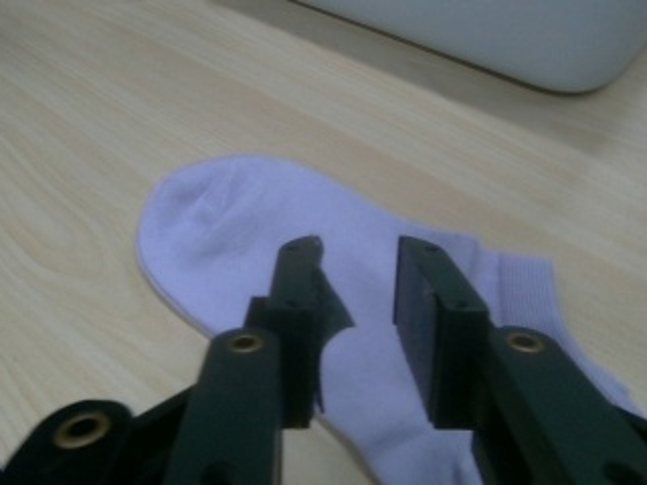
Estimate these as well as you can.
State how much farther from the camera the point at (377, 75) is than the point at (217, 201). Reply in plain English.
My estimate is 5.9 cm.

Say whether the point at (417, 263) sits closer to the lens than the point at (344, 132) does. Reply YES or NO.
YES

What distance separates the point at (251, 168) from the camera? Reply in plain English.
I'd estimate 19.9 cm.

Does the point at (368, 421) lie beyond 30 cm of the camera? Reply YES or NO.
NO

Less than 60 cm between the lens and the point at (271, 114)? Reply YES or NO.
YES

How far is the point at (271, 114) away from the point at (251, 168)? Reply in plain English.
Best guess: 5.2 cm.

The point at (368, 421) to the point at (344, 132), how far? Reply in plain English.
Looks like 14.2 cm.

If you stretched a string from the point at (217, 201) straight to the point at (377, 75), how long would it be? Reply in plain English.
Best guess: 12.3 cm.

